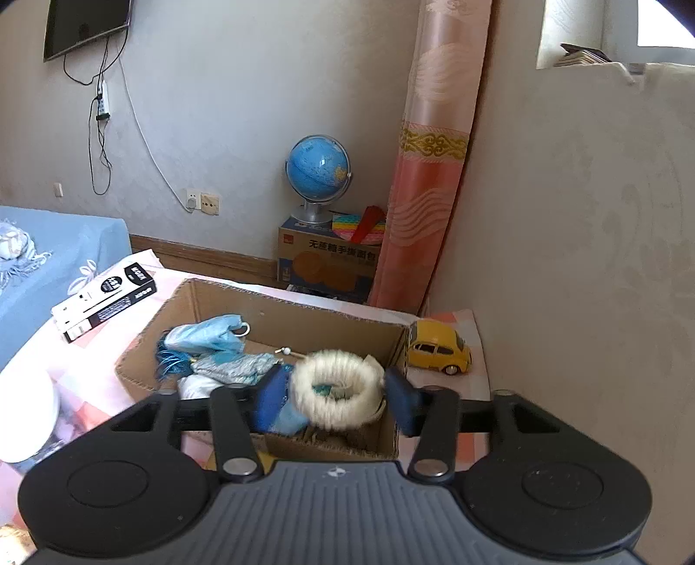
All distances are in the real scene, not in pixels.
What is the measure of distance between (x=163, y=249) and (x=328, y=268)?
913 millimetres

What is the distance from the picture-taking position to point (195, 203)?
1256 millimetres

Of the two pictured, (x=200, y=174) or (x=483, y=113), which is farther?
(x=200, y=174)

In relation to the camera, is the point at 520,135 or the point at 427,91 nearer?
the point at 520,135

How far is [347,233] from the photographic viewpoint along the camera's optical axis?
38.91 inches

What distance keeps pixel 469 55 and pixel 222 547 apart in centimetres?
75.5

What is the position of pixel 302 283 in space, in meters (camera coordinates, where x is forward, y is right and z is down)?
(1.088, -0.116, -0.052)

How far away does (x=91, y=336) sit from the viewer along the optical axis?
0.321m

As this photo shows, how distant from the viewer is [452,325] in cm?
43.3

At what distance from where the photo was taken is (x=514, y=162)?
14.67 inches

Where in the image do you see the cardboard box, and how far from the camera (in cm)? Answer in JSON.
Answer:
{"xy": [278, 322], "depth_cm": 31.9}

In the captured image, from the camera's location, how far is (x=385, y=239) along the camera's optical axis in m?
0.799

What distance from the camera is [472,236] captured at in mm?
542

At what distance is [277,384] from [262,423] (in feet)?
0.085

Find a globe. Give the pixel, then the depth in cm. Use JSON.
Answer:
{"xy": [319, 174], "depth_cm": 91.0}

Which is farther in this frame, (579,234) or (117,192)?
(117,192)

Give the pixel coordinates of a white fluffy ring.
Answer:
(335, 393)

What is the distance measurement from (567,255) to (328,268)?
0.835 meters

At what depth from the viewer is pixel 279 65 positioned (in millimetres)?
888

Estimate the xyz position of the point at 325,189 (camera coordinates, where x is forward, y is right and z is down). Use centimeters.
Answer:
(95.0, -3.7, -33.3)

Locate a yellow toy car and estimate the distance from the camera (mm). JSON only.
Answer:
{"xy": [439, 352], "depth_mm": 334}
